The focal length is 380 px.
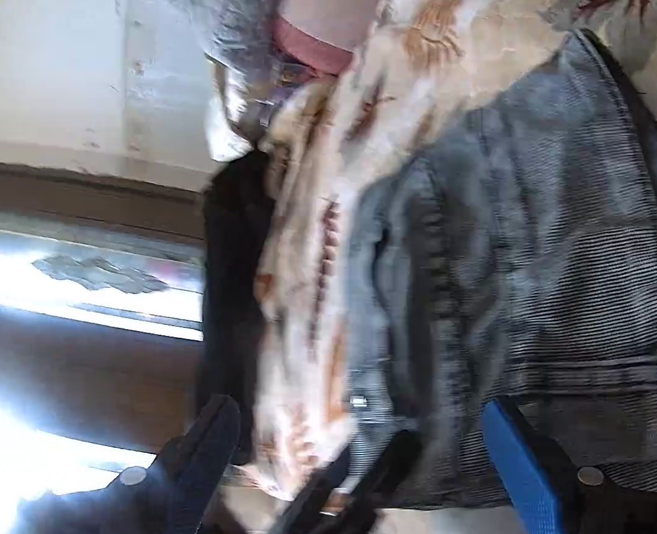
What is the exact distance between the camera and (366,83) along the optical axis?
497 millimetres

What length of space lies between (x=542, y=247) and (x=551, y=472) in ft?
0.29

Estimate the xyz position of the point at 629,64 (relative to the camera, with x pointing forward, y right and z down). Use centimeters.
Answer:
(12.4, 14.6, -10.7)

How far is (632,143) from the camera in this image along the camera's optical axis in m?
0.10

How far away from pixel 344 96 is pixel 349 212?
27.6 centimetres

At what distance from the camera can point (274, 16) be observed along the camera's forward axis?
62.4 centimetres

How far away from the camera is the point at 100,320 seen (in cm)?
115.9

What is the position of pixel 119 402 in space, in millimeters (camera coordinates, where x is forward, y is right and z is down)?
(1065, -707, 430)

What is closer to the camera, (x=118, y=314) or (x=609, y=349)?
(x=609, y=349)

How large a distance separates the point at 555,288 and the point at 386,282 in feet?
0.31

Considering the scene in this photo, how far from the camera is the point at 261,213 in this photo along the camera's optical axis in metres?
0.84

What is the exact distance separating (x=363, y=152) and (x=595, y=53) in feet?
1.14

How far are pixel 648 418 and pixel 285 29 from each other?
782 millimetres

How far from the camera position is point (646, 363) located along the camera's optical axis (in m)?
0.08

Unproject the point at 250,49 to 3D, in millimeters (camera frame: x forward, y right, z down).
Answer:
(673, -166, -446)

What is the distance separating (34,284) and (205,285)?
0.92 meters

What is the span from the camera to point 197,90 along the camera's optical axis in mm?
1107

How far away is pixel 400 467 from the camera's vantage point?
0.16m

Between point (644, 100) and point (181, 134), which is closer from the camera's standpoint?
point (644, 100)

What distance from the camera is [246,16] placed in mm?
599

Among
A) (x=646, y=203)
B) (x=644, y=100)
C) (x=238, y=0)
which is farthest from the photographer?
(x=238, y=0)

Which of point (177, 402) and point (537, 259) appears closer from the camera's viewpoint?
point (537, 259)

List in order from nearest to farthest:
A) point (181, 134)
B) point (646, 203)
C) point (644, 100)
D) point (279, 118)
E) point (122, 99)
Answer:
point (646, 203), point (644, 100), point (279, 118), point (122, 99), point (181, 134)
